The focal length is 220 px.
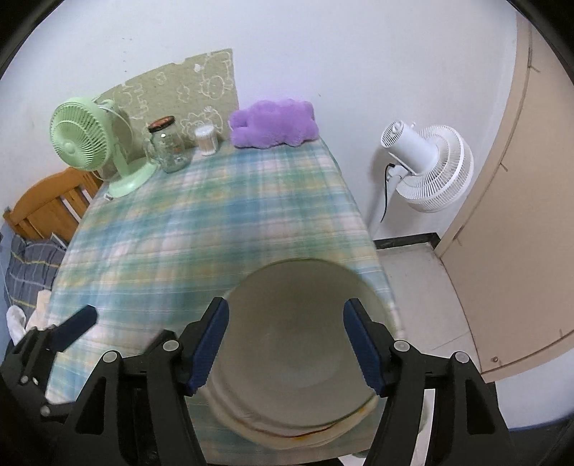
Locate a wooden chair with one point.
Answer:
[47,204]

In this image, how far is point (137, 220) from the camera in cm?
40.5

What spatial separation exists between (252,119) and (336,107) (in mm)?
255

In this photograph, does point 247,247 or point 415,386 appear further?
point 247,247

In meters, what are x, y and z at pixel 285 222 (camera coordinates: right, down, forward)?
(0.000, -0.040, 0.377)

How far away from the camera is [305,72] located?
457mm

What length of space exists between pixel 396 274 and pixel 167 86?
4.271ft

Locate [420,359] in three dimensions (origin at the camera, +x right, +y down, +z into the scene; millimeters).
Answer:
(50, 42, 62)

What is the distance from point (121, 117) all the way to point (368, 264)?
753mm

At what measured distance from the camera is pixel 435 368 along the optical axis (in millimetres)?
60

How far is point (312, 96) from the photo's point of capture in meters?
0.52

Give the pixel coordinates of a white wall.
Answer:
(323,54)

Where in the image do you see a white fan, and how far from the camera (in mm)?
(427,169), 494 mm

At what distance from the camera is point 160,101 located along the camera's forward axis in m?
0.45

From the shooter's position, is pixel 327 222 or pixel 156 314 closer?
pixel 156 314

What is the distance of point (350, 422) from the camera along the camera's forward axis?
0.524 feet

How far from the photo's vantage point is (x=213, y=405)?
174mm

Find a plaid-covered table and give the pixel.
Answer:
(222,229)

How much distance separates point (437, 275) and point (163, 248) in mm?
1339

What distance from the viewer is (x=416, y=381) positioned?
53mm

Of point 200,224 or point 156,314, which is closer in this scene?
point 156,314
